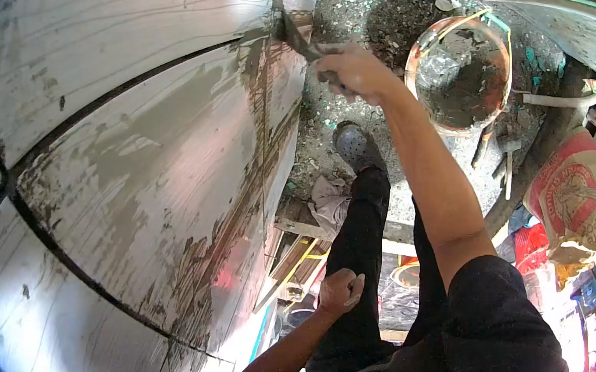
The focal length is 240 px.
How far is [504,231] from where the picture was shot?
694mm

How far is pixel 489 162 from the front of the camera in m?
0.671

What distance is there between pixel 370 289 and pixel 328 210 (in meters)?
0.406

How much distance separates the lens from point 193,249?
249 mm

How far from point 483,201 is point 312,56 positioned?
0.939 metres

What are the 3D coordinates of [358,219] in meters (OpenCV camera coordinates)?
(0.169, 0.095, 0.650)

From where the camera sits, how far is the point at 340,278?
446 mm

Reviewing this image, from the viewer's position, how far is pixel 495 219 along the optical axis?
746mm

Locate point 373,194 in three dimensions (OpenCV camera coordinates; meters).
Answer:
(0.226, 0.027, 0.688)

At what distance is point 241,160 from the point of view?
0.351 m

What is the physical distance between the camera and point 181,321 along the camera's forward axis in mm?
230

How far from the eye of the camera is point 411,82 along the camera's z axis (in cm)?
42.5

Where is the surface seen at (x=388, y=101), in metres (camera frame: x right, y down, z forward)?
(0.109, -0.102, 0.259)

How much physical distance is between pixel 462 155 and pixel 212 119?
2.692 feet

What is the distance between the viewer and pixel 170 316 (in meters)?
0.204
